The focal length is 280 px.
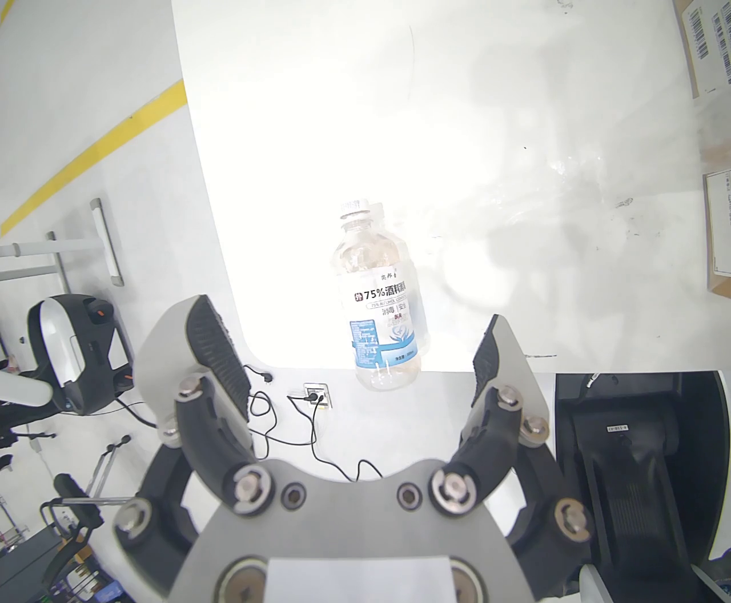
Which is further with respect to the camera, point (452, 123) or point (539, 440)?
point (452, 123)

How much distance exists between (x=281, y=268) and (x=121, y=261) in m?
1.68

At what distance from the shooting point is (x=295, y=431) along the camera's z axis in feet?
4.01

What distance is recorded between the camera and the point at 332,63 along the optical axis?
0.26 meters

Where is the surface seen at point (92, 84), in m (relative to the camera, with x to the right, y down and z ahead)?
(-1.324, -1.105, 1.219)

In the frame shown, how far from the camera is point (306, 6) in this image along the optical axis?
251 millimetres

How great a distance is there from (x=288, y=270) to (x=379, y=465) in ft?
3.45

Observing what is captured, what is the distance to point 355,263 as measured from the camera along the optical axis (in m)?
0.24

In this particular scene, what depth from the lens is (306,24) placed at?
25.6 cm

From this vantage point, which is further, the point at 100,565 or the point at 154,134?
the point at 100,565

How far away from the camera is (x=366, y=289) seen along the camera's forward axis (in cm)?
24.0

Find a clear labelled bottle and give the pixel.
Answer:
(378,309)

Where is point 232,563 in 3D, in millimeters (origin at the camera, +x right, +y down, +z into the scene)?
(-24, 50, 49)

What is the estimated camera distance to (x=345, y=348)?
332mm

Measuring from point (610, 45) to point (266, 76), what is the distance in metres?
0.31

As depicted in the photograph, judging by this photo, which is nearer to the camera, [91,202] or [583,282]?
[583,282]

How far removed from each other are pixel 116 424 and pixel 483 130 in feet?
8.60

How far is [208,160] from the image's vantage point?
33.9cm
